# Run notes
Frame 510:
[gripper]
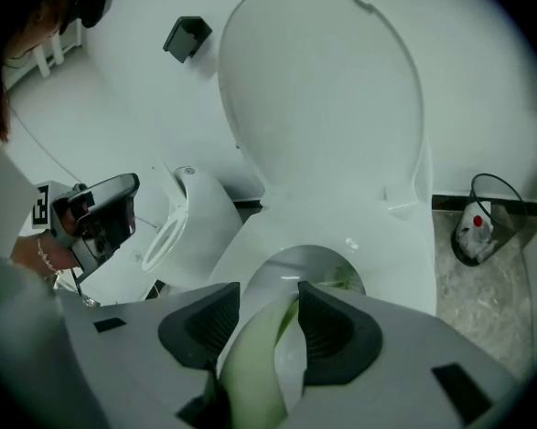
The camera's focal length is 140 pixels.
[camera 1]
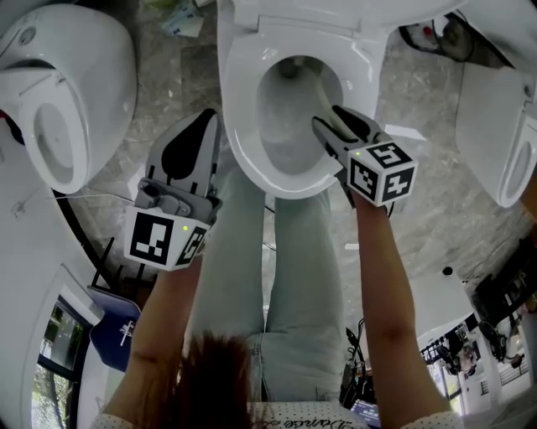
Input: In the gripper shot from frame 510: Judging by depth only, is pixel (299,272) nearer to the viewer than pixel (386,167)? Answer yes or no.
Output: No.
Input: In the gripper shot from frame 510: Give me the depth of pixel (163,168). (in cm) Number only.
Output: 54.7
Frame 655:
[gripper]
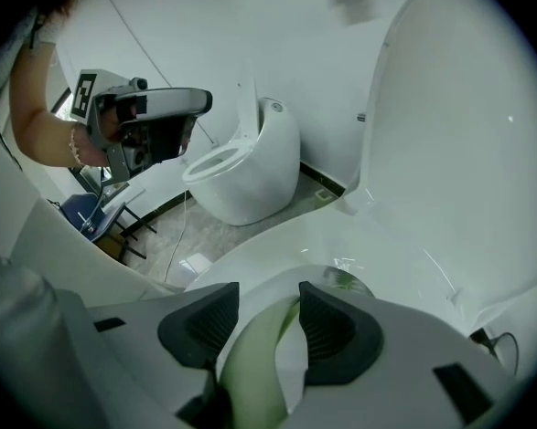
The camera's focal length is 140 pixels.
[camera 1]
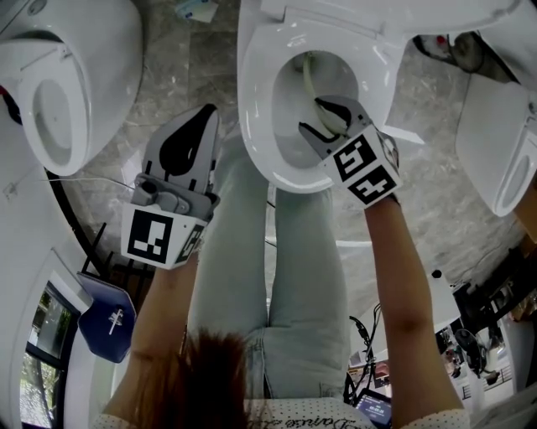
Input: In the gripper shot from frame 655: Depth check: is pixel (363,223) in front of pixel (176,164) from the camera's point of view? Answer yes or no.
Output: Yes.
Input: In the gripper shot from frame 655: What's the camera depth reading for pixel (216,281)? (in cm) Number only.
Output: 21.9
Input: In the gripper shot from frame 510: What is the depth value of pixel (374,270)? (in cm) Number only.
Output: 15.3
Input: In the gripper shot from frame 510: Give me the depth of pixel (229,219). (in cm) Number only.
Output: 78.0
